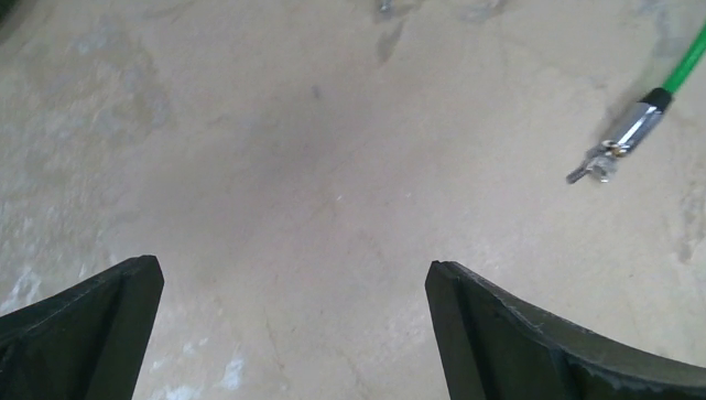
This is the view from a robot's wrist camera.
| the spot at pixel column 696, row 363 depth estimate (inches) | 15.7 |
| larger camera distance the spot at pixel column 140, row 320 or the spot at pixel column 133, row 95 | spot at pixel column 133, row 95 |
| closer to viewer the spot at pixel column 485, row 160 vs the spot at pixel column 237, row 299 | spot at pixel column 237, row 299 |
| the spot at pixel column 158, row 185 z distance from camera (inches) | 11.6 |
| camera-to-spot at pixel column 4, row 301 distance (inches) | 10.5 |
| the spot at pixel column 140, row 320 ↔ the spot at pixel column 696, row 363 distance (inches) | 17.2 |
